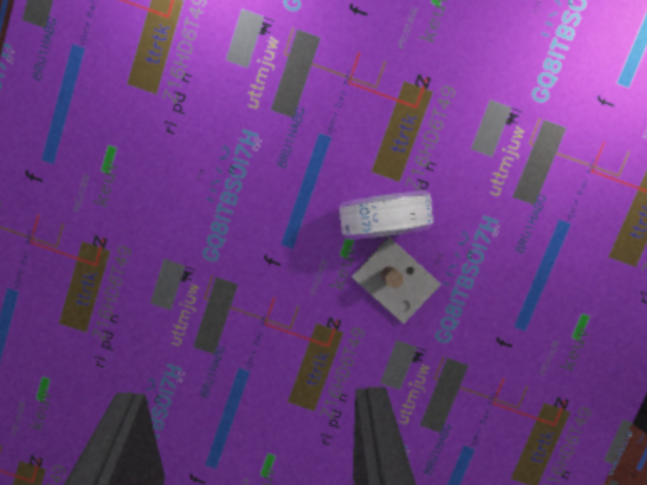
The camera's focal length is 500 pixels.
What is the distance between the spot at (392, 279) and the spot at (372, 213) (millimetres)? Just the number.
72
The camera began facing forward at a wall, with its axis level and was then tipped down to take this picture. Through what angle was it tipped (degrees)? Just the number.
87
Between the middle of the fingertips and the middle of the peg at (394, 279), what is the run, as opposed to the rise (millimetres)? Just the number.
83
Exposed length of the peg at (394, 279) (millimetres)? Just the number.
41
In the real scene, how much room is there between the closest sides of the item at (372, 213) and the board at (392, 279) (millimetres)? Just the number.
5
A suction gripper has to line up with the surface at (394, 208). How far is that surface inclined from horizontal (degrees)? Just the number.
3
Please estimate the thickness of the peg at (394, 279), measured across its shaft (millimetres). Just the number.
17
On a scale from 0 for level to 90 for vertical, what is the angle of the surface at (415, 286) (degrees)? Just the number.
0
